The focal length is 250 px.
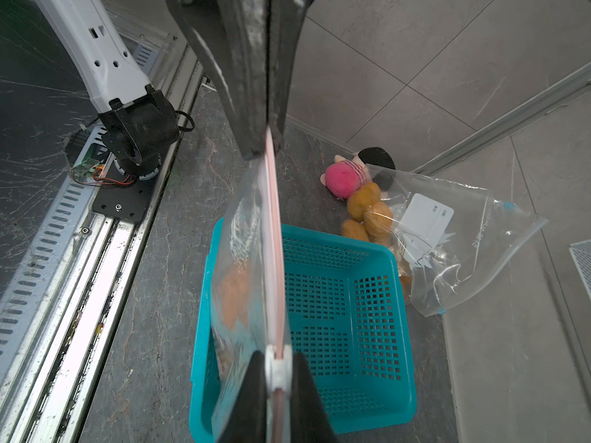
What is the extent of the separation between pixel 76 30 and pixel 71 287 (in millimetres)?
293

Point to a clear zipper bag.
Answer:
[244, 269]

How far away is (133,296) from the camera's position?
35.4cm

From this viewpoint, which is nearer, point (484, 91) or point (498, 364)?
point (498, 364)

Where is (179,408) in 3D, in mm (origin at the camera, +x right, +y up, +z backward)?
(-163, -243, -338)

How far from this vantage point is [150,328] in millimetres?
352

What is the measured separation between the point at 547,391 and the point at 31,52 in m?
1.065

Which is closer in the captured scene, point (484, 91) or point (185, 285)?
point (185, 285)

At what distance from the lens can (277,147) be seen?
0.301 ft

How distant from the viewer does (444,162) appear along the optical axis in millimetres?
786

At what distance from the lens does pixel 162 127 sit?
0.323 metres

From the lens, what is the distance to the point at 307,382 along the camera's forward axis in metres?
0.076

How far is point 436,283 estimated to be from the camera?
47.1 centimetres

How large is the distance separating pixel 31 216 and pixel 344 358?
0.546 meters

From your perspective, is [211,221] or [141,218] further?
[211,221]

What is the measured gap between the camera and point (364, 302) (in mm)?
504

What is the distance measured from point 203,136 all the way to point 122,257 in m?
0.260

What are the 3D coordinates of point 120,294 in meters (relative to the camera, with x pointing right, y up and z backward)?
(-0.256, -0.099, -0.349)
